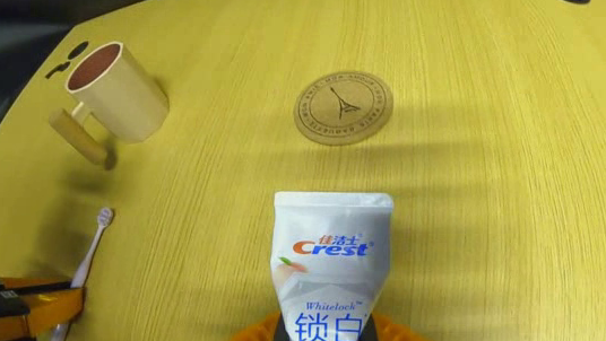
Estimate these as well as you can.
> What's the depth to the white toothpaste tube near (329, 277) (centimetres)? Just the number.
13.2
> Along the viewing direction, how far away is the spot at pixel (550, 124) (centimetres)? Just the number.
26.7
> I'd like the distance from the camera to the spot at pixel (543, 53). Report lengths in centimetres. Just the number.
30.8
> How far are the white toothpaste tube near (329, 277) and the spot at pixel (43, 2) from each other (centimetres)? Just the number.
86.7
